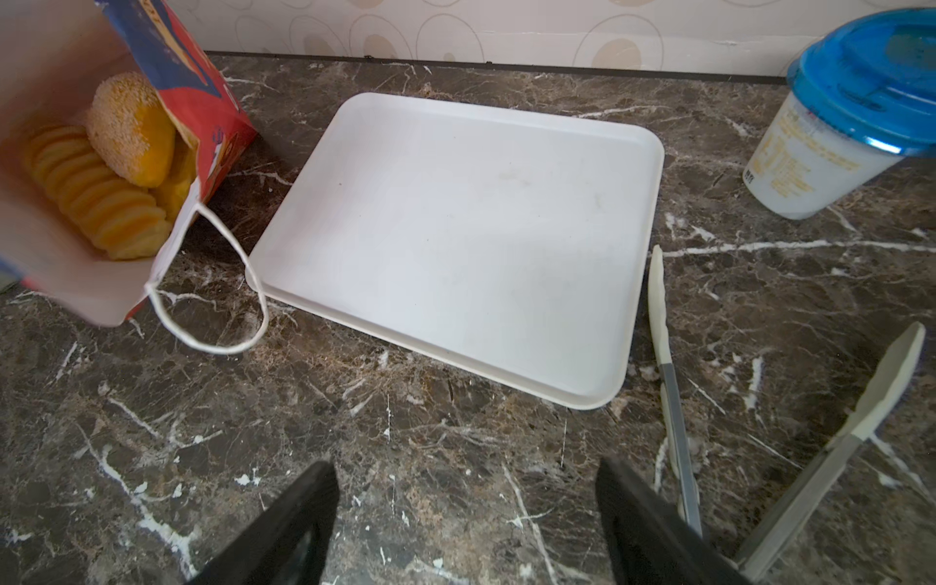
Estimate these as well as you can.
<question>By how much should the gripper move forward to bring its tips level with the blue-lidded cup? I need it in metres. Return JSON.</question>
<answer>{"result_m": 0.159}</answer>
<question>To aim the TCP right at the blue-lidded cup, is that up or down in the image? Return JSON.</question>
<answer>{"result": "up"}</answer>
<question>From the fingertips, how far forward (along the gripper axis) is the white tray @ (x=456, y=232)? I need it in metres. Return JSON.</question>
<answer>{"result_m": 0.258}</answer>
<question>Relative to the gripper, how far over to the left or right is the blue-lidded cup? I need it in metres. Return JSON. Use signs: + is left.</question>
<answer>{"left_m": -0.239}</answer>
<question>Sideways, where's the white tray compared to the fingertips? I need it in metres. Return JSON. Use signs: + is left.</question>
<answer>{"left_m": 0.008}</answer>
